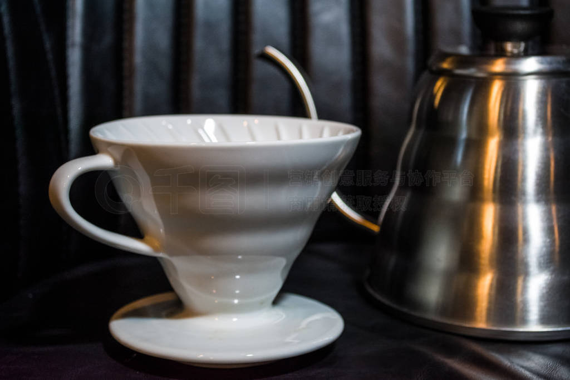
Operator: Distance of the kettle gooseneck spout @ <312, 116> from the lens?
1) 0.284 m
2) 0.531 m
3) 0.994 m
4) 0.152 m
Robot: 2
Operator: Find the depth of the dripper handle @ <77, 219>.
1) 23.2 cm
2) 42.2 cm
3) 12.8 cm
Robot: 2
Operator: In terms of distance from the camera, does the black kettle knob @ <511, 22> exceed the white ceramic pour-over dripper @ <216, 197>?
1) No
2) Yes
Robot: 2
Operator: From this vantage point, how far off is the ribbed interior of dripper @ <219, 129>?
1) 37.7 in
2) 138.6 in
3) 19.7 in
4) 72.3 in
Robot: 3
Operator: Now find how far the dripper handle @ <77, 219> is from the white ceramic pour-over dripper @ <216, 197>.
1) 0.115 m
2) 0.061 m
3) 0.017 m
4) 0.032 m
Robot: 2
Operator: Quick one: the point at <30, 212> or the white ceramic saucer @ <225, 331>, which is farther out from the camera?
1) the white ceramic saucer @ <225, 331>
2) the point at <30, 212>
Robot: 2
